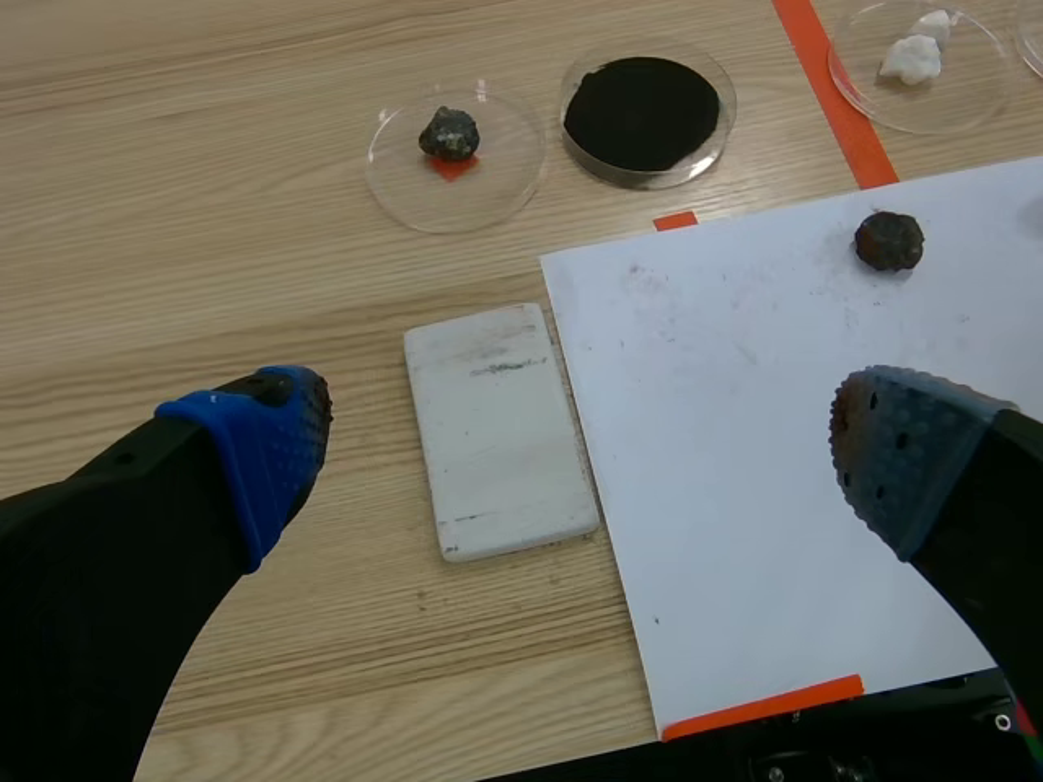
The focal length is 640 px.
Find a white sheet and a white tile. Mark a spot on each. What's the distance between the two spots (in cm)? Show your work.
White sheet: pixel (783, 409), depth ≈ 27.0 cm
White tile: pixel (497, 430), depth ≈ 26.1 cm
Gap across the image ≈ 12.0 cm
Depth gap = 27.0 − 26.1 = 0.9 cm
Straight-line distance = √(gap across the image² + depth gap²) = √(12.0² + 0.9²) = 12.0 cm
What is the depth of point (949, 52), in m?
0.334
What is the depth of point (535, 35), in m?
0.354
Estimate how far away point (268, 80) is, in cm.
35.1
